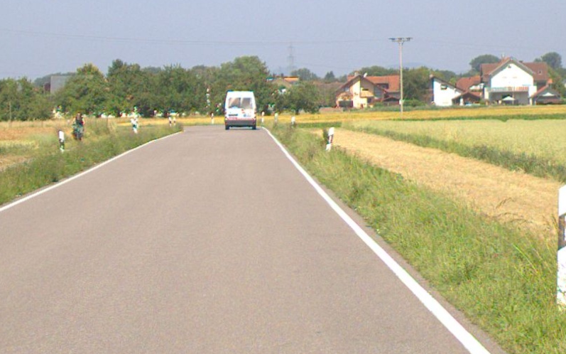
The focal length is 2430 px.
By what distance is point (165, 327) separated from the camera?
1706 cm

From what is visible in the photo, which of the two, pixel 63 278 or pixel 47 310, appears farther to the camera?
pixel 63 278

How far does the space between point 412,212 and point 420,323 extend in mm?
14458

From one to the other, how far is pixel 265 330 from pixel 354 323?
0.84 metres

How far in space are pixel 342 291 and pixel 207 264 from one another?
3.81 meters

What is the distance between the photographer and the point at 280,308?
18.6 meters

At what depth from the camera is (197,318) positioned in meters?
17.8

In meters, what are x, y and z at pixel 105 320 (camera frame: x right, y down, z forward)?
(-1.28, 1.03, 17.57)

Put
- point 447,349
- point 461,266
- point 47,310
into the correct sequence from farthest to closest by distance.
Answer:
point 461,266
point 47,310
point 447,349

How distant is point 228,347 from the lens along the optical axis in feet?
51.4

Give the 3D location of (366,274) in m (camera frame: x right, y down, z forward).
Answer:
(0.78, 0.90, 22.65)

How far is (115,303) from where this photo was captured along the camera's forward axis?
19.3 metres

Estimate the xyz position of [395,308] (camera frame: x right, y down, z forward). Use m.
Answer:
(0.86, 1.00, 18.59)

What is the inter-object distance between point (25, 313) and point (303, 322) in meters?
2.35

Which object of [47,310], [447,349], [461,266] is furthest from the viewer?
[461,266]

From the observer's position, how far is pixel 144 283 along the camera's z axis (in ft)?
68.9

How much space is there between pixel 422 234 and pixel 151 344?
39.7ft

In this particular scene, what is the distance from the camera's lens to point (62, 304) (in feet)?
63.5

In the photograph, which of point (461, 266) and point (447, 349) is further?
point (461, 266)

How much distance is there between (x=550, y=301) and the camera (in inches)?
667

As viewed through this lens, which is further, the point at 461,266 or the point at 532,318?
the point at 461,266

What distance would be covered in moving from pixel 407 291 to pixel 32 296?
123 inches

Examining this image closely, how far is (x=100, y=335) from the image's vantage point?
16.4m
